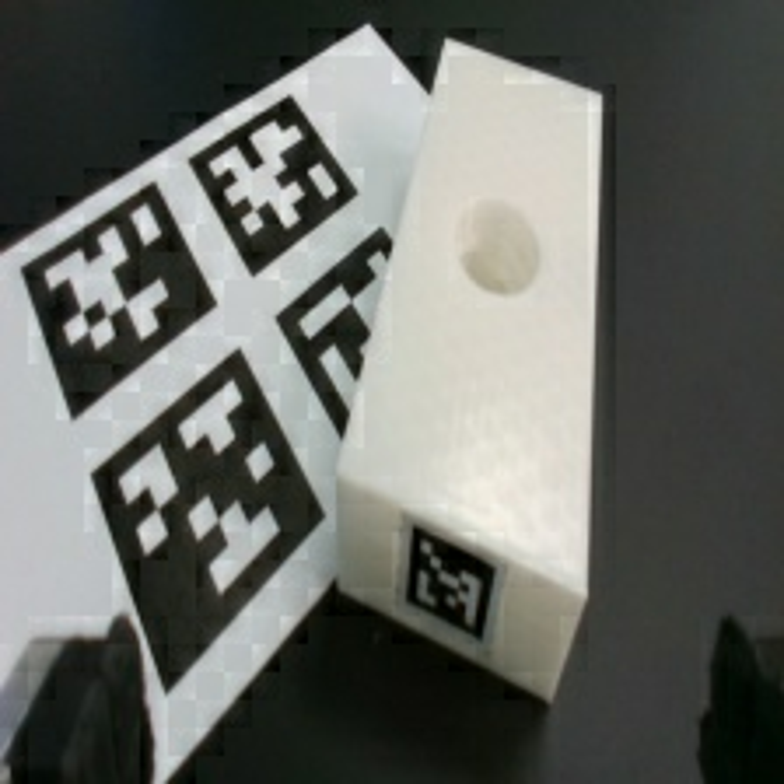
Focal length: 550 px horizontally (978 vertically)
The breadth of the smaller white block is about 6.0 centimeters.
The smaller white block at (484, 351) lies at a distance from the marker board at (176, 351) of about 10.0 centimeters.
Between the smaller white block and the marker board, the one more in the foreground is the smaller white block.
